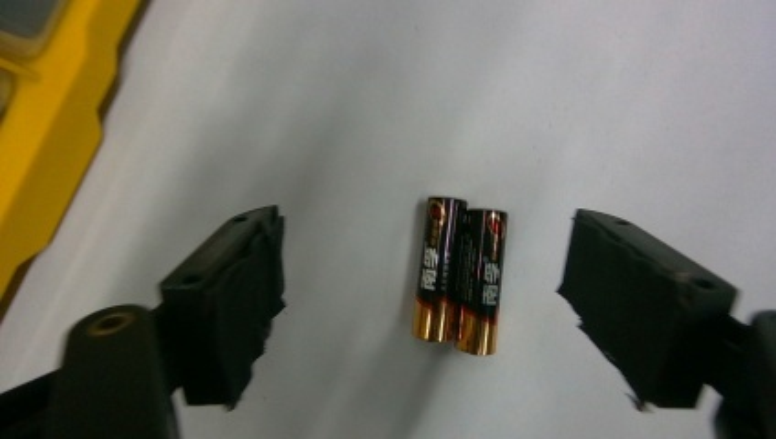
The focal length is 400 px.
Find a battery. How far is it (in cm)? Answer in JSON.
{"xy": [434, 319], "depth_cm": 13.3}
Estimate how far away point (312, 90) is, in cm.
15.1
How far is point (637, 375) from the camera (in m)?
0.074
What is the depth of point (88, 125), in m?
0.146
